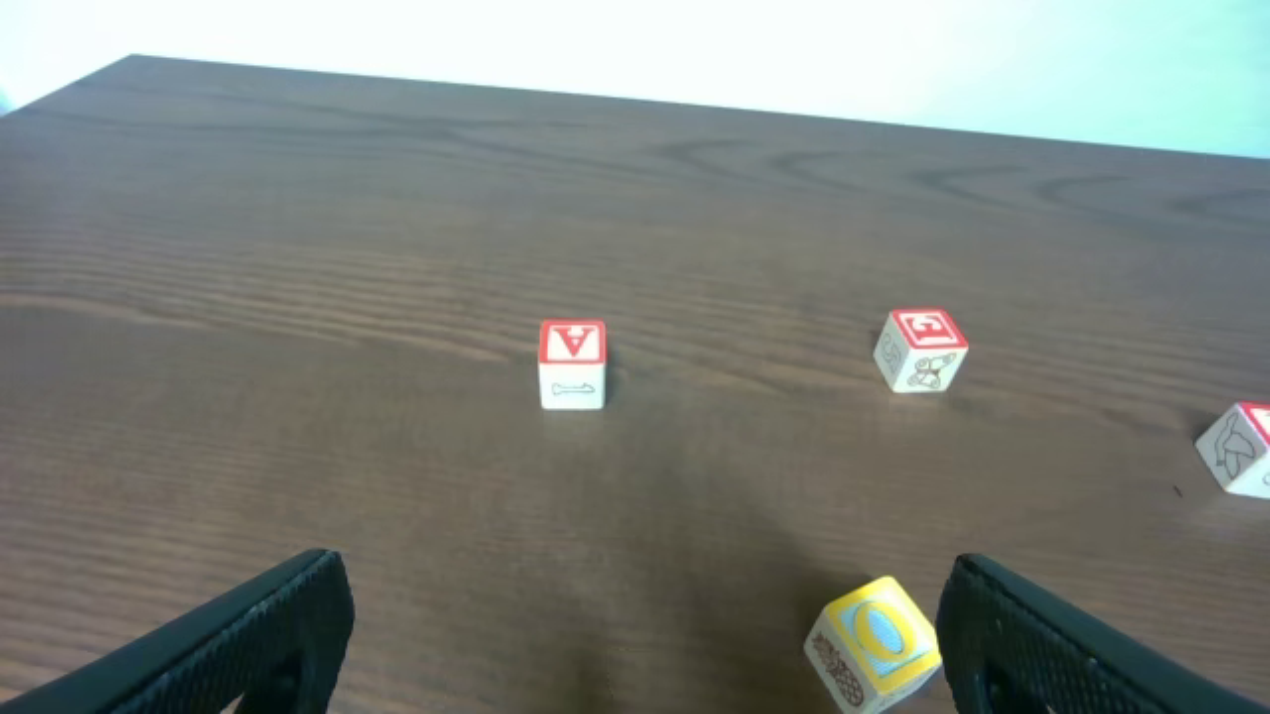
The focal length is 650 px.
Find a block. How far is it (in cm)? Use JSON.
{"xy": [870, 645], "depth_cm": 20.2}
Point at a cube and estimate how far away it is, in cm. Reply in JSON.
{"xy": [570, 340], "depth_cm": 29.8}
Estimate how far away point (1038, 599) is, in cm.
7.7
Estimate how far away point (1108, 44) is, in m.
0.529
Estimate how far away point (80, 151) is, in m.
0.461
